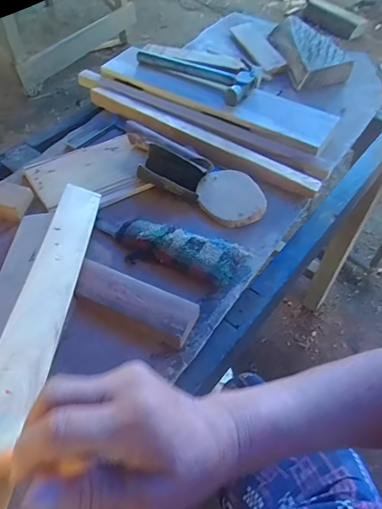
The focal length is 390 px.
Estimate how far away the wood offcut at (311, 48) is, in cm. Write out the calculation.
Endpoints: (276, 26), (342, 83)
Real size ≈ 18.8 cm
Apparent size = sqrt((342 - 276)^2 + (83 - 26)^2) = 87 px
Distance from the camera = focal length * real size / apparent size = 390 * 18.8 / 87 = 84.3 cm
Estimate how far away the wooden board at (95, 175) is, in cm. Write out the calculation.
Endpoints: (33, 191), (146, 155)
Real size ≈ 18.1 cm
Apparent size = sqrt((146 - 33)^2 + (191 - 155)^2) = 119 px
Distance from the camera = focal length * real size / apparent size = 390 * 18.1 / 119 = 59.3 cm
